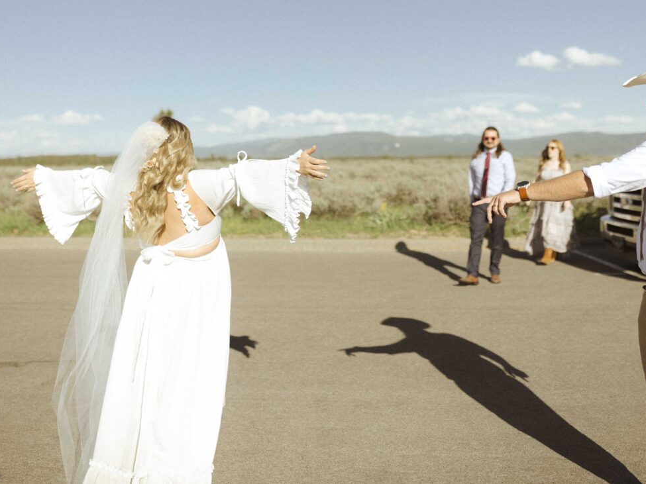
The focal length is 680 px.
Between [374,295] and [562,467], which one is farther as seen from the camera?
[374,295]

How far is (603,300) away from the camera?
8.44 meters

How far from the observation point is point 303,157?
3674 millimetres

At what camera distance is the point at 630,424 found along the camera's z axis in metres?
4.66

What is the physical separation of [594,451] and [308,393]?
2.07 metres

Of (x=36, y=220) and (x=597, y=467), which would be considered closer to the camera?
(x=597, y=467)

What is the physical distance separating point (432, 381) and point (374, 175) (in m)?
31.9

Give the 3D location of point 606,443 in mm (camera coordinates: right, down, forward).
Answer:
(1819, 1292, 4378)

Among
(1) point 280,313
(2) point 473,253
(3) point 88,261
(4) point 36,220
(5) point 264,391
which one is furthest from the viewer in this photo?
(4) point 36,220

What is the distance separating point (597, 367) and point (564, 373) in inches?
14.8

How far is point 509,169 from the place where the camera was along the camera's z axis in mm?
9480

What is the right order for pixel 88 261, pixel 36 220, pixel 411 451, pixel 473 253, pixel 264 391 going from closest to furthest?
pixel 88 261 < pixel 411 451 < pixel 264 391 < pixel 473 253 < pixel 36 220

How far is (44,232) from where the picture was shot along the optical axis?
1387cm

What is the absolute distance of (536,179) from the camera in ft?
36.2

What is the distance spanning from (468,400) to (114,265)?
2892 millimetres

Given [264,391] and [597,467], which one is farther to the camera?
[264,391]

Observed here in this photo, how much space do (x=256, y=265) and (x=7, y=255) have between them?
443cm

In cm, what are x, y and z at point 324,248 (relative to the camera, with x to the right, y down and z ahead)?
(4, 12, 1261)

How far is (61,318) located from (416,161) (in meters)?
66.4

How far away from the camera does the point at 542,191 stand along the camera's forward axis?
10.3 feet

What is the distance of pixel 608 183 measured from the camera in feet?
9.93

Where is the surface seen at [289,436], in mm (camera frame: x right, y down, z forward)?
(-221, 1272, 4453)

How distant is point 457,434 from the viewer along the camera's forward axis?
4509 mm
